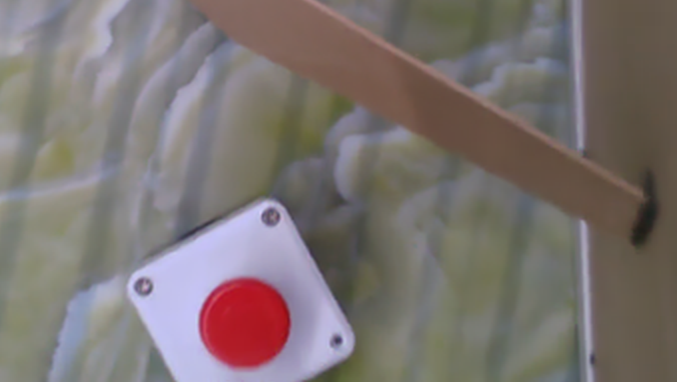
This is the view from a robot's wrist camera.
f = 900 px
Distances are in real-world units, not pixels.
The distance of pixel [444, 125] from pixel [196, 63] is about 138 mm.
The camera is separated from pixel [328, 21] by 332 mm.
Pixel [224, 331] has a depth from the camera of 332 mm.
